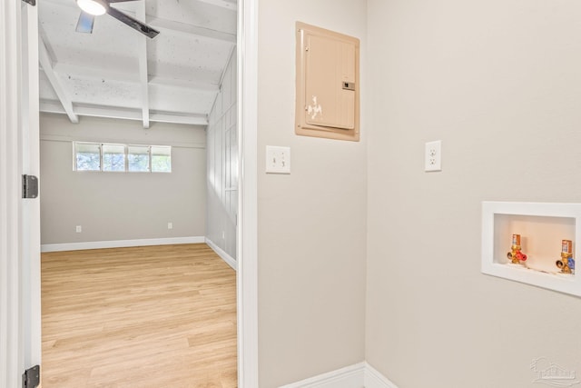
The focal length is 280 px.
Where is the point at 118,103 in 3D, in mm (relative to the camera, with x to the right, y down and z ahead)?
(-3137, -1655, 5020)

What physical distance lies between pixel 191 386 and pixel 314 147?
4.90ft

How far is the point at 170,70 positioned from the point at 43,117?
282cm

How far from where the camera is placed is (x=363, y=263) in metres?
1.55

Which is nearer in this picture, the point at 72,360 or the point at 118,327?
the point at 72,360

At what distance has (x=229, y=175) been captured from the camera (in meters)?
4.18

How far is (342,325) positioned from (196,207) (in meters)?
5.20

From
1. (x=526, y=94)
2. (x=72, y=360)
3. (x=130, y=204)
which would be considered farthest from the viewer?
(x=130, y=204)

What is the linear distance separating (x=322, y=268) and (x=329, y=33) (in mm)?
1235

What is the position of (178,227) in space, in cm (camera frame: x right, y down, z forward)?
(-243, 73, 597)

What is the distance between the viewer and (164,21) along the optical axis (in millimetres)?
3117

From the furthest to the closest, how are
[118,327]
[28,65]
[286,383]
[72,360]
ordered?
[118,327] > [72,360] > [286,383] > [28,65]

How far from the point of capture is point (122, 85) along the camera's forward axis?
4551 mm

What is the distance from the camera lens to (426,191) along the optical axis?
1225 millimetres

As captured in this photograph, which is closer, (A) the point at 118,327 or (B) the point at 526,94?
(B) the point at 526,94

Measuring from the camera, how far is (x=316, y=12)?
1.42m

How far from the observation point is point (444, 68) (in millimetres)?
1149

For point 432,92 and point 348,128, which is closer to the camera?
point 432,92

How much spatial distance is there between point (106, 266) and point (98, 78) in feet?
9.49

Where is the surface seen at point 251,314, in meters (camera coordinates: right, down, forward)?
(-0.19, 0.57, 1.30)

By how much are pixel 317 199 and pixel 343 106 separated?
0.52 metres

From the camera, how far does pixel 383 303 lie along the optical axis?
1.45 metres

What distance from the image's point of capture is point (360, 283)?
5.08 feet
